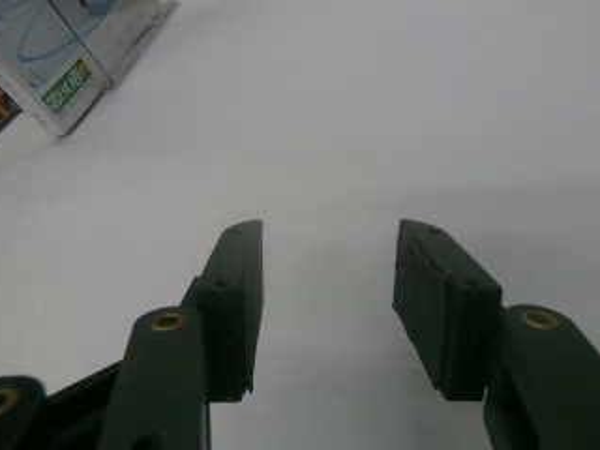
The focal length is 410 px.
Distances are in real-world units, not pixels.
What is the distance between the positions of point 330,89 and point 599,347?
16.3cm

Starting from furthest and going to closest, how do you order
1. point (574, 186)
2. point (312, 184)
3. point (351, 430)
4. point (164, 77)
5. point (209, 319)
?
1. point (164, 77)
2. point (312, 184)
3. point (574, 186)
4. point (351, 430)
5. point (209, 319)

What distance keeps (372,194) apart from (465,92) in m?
0.065

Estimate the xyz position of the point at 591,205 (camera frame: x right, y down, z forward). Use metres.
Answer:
(0.092, -0.006, 0.129)

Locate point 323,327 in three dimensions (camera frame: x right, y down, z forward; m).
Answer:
(0.008, 0.034, 0.136)

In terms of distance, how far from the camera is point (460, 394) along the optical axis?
0.075 meters

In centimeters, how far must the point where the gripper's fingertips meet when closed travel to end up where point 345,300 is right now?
3.4

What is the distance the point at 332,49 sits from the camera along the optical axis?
0.238 m

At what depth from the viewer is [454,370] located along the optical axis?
0.243 ft

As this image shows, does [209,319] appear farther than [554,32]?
No

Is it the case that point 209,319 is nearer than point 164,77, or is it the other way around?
point 209,319

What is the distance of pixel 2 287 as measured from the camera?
21.1 cm

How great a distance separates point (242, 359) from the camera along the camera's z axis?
75 millimetres

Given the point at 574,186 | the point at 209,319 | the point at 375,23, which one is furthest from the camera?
the point at 375,23

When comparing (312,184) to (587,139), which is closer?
(587,139)

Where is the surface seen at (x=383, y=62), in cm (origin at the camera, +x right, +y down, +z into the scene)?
(4.3, -8.5, 21.3)

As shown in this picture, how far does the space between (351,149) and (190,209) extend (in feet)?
0.267

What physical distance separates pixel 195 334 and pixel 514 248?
0.349 feet

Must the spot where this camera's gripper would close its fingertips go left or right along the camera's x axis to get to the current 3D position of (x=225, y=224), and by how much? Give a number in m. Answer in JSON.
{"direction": "left", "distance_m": 0.040}

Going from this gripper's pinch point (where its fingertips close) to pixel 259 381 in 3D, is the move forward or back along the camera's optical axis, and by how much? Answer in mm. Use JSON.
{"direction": "forward", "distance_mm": 20}

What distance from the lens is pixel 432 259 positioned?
0.081 m

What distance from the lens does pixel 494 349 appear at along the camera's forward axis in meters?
0.071

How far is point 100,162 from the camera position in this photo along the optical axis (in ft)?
0.835

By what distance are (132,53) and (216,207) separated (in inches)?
8.65

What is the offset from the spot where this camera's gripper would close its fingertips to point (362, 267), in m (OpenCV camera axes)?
(0.015, 0.008, 0.032)

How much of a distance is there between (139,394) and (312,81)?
20.1cm

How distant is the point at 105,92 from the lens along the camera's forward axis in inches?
12.51
